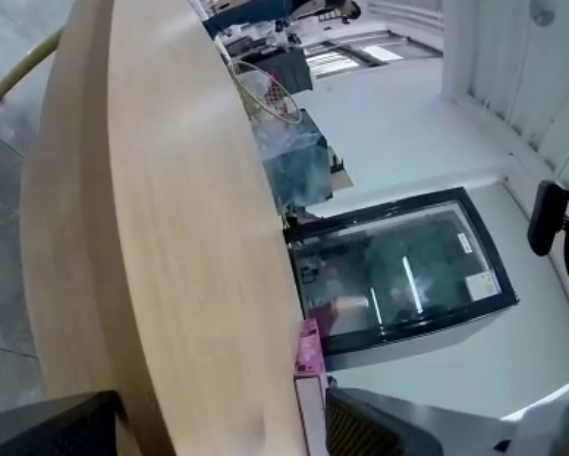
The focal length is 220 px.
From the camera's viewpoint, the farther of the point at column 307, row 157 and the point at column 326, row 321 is the point at column 307, row 157.
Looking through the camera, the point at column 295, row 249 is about 726 mm away.
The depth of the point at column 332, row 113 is 2627 mm.
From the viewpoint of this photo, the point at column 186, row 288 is 75 mm away.
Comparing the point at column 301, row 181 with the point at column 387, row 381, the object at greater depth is the point at column 301, row 181.
